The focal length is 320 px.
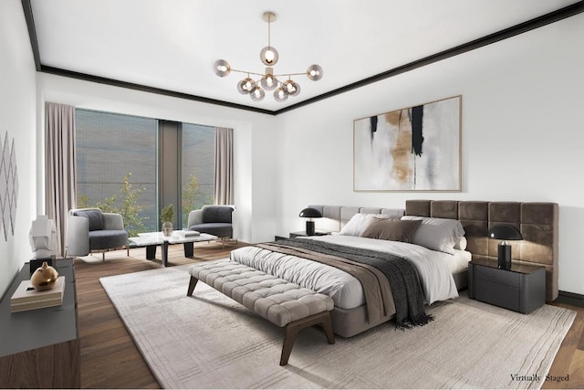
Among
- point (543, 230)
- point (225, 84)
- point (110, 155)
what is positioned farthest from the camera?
point (110, 155)

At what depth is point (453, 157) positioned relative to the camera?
4055 mm

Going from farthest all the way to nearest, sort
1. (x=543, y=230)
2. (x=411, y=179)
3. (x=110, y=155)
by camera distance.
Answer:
(x=110, y=155), (x=411, y=179), (x=543, y=230)

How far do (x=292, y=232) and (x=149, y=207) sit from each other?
3.07 m

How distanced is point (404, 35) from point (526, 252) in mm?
2703

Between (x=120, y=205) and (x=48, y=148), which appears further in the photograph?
(x=120, y=205)

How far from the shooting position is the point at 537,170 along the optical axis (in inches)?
133

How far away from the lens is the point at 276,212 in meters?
7.14

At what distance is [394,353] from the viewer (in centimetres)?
230

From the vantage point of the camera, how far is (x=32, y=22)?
3.28 metres

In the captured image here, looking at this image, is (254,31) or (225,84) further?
(225,84)

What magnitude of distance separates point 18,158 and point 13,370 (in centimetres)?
237

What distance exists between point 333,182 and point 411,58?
7.56ft

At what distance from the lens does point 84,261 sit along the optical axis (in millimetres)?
5207

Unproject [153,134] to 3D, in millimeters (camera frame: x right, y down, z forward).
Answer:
(-2934, -1278, 6832)

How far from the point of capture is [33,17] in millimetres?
3295

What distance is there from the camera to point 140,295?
3.55 metres

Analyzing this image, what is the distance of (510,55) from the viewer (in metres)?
3.56

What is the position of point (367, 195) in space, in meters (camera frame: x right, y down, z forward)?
(1.20, 0.00, 5.13)

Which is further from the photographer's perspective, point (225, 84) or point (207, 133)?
point (207, 133)

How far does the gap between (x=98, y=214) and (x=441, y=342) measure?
549 centimetres

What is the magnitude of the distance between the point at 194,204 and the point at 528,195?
6.08m

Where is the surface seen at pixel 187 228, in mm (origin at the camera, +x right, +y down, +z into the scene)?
(-2198, 710, 6773)
